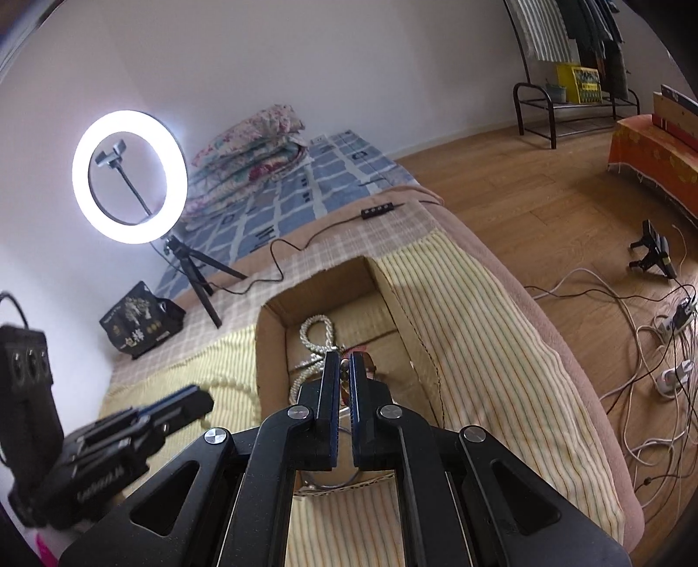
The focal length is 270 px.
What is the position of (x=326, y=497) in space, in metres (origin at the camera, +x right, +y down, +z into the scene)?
(-0.018, 0.211, 0.214)

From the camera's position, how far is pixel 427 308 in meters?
0.33

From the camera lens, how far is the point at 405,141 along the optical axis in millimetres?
1489

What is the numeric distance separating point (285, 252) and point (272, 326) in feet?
0.81

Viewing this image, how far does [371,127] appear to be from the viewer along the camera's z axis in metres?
1.41

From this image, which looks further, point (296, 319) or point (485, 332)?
point (296, 319)

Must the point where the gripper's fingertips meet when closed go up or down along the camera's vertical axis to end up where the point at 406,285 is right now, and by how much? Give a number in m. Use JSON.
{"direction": "up", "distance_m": 0.043}

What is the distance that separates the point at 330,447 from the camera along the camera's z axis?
69 mm

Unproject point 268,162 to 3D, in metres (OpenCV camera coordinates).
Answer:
(-0.326, -0.554, 1.046)

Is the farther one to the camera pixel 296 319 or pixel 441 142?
pixel 441 142

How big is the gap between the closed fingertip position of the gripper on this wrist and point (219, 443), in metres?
0.08

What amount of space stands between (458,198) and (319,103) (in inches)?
37.51

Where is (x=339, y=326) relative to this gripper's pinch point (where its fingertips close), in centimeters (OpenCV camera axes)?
(-0.7, 1.2, 22.8)

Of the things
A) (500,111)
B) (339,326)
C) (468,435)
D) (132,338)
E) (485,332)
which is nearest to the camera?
(468,435)

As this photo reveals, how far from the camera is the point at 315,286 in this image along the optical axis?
14.43 inches

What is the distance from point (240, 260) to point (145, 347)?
1.138 feet

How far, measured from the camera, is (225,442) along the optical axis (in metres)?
0.06

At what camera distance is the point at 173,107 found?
3.491 feet

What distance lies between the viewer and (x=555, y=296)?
564 millimetres

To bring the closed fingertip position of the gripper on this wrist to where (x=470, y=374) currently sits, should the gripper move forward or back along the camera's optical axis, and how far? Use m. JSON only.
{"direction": "forward", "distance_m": 0.120}

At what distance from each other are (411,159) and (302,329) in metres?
1.47

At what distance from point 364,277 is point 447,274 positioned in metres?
0.11

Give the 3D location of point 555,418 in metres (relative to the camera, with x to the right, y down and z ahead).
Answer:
(0.204, 0.123, 0.176)

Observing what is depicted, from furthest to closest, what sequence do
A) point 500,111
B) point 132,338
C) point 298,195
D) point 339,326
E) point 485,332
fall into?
point 500,111 → point 298,195 → point 132,338 → point 339,326 → point 485,332

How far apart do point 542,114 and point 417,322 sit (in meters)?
2.14

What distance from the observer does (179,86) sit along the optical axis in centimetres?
98.9

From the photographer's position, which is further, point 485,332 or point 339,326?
point 339,326
